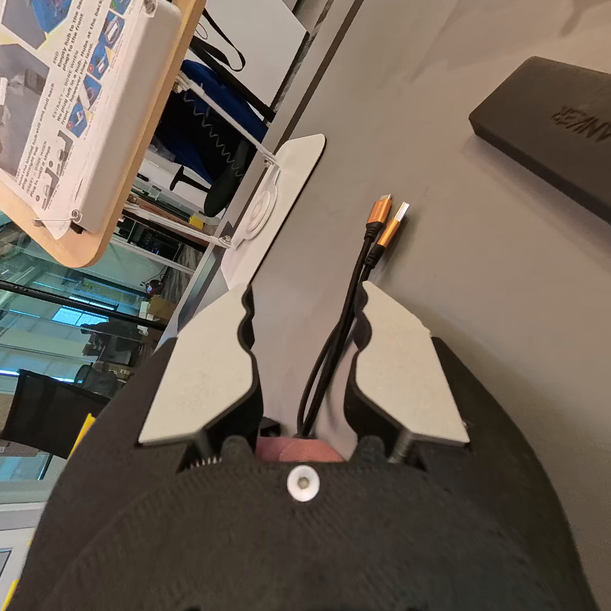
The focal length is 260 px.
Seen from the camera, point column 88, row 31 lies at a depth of 242 millimeters.
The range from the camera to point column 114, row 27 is 231 millimeters.
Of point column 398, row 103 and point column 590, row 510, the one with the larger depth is point column 398, row 103.
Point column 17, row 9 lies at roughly 259 millimeters from the camera.
